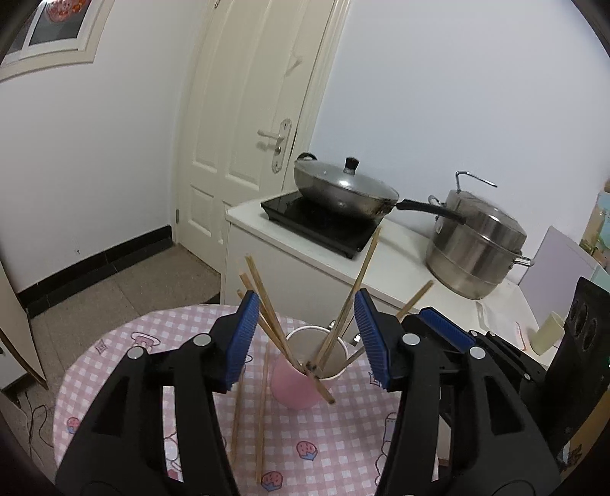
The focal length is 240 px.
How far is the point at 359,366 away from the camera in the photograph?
0.36 meters

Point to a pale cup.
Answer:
[547,332]

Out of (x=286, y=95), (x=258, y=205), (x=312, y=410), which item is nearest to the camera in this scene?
(x=312, y=410)

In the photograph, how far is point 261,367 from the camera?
12.49 inches

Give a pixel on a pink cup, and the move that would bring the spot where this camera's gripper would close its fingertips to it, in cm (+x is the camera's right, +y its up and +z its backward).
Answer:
(294, 389), offset (-1.5, -14.9, -10.8)

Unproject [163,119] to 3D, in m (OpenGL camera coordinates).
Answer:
(-0.908, 0.728, -1.158)

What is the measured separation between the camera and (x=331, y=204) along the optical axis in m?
0.59

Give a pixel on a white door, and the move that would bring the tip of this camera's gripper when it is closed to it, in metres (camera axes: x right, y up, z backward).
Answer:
[244,126], offset (-0.310, 0.576, -0.925)

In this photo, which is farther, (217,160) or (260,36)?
(217,160)

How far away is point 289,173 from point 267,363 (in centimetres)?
84.2

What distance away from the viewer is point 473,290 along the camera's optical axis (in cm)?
49.4

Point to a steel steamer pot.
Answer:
(477, 244)

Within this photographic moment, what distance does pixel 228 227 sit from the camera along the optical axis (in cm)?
60.0

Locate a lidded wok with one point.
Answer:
(343,187)

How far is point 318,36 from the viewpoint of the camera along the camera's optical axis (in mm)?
743

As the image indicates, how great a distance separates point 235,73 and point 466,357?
1.34 meters

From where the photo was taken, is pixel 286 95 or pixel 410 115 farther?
pixel 286 95

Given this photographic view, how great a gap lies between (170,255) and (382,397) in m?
1.63

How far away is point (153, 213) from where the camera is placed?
1.42 metres

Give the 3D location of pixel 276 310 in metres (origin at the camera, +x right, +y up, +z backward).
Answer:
(-0.083, -0.199, -0.607)

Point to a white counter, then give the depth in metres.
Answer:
(397, 263), 0.588 metres

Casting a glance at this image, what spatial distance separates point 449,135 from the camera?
682 mm

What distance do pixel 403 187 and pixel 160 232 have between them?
1.63 m
